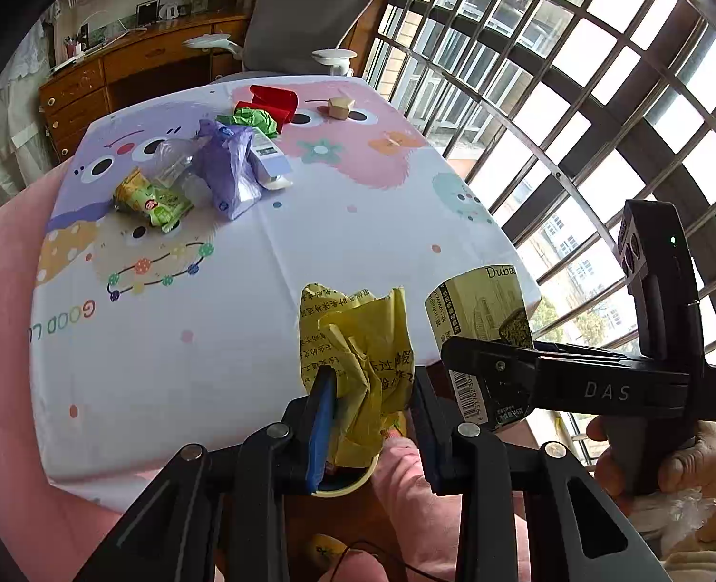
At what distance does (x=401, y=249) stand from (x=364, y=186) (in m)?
0.111

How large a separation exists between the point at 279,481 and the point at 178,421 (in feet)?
0.673

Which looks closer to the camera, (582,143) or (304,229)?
(304,229)

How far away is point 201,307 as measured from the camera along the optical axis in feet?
0.840

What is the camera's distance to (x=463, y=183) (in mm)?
462

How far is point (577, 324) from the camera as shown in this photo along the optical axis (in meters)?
0.629

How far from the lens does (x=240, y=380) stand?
23.5 cm

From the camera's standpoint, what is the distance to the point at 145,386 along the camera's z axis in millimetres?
205

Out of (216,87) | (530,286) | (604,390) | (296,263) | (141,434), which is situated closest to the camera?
(604,390)

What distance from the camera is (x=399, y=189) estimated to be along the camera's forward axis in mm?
406

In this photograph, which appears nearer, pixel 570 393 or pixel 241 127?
pixel 570 393

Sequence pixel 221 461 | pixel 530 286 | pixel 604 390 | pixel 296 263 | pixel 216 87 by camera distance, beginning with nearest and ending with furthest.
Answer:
pixel 221 461 < pixel 604 390 < pixel 296 263 < pixel 530 286 < pixel 216 87

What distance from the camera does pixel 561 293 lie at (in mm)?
642

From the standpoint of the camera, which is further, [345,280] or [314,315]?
[345,280]

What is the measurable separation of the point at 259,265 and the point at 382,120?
1.330 feet

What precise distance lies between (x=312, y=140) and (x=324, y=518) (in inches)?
37.39

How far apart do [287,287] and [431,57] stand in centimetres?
90.9

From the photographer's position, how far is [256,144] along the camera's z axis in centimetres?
33.0

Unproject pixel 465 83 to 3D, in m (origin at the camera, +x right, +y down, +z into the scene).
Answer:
(0.303, -0.609, 0.653)

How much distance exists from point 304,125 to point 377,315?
444mm

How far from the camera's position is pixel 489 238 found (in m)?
0.408

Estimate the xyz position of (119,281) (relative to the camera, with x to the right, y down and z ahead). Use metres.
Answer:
(-0.260, -0.015, 0.241)

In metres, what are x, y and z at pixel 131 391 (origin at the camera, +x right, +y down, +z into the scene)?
(-0.210, 0.088, 0.198)
